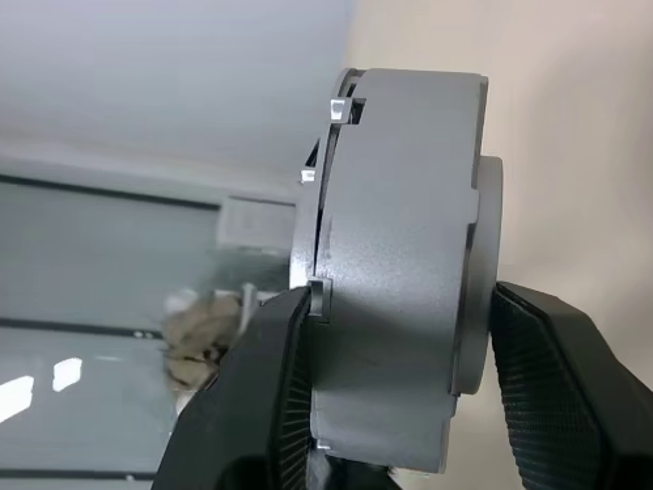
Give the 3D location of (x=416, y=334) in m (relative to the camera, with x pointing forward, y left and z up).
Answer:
(0.087, -0.015, -0.015)

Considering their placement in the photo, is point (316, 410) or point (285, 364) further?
point (316, 410)

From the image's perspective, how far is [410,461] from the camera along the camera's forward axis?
0.099 m

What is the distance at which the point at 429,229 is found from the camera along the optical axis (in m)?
0.087

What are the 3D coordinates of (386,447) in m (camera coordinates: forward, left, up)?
(0.099, -0.012, -0.039)

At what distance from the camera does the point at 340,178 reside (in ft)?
0.307

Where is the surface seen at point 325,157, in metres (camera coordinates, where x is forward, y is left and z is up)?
(0.097, 0.000, 0.016)

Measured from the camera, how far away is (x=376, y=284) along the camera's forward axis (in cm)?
8.8

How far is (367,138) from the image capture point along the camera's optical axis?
0.096 meters

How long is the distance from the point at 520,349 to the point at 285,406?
0.128 ft

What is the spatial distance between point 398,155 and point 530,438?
52mm

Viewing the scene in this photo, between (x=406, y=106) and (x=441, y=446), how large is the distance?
2.55 inches

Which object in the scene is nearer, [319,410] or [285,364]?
[285,364]

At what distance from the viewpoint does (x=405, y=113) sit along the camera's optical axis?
0.321 feet

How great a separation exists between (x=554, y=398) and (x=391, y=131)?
5.4cm

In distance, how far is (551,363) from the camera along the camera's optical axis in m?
0.070

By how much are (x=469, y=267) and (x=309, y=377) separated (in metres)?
0.034

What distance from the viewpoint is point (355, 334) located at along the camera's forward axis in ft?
0.296

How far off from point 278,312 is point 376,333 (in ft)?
0.060

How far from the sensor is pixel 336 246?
3.57 inches
